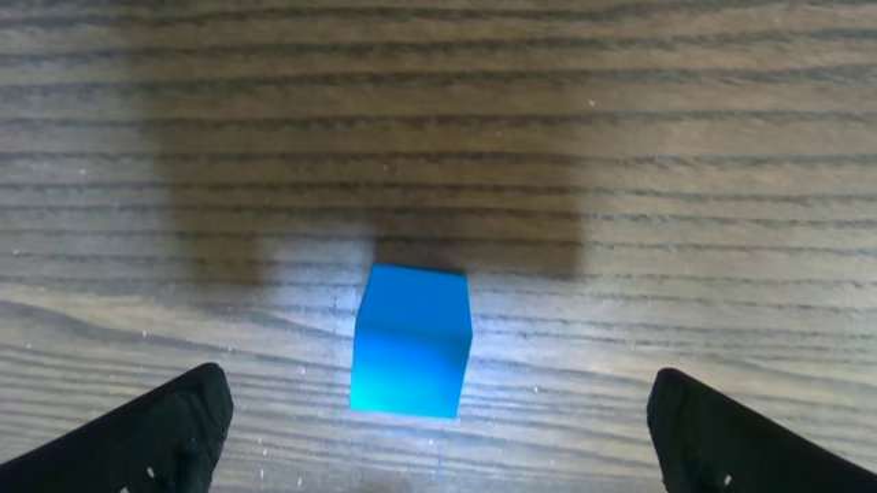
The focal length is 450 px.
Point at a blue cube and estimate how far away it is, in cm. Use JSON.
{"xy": [413, 340], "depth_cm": 10.0}
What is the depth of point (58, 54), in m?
0.10
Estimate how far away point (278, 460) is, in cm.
15.0
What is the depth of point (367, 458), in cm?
14.9
